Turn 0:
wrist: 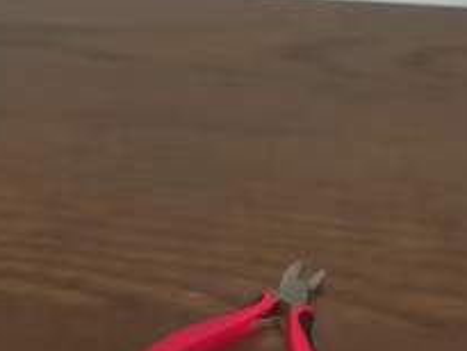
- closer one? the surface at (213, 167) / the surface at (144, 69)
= surface at (213, 167)
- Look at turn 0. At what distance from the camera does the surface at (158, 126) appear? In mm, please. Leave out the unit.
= 448
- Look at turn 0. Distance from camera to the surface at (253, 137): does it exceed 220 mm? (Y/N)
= Y.
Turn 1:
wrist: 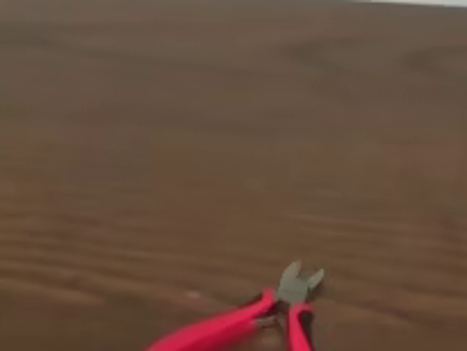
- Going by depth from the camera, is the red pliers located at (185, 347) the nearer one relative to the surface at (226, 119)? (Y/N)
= Y.
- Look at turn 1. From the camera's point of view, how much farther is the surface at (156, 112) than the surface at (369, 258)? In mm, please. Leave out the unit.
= 106
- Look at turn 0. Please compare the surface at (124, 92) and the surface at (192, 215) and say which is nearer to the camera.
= surface at (192, 215)
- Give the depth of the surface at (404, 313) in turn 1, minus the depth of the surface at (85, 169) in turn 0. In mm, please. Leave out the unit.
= -88
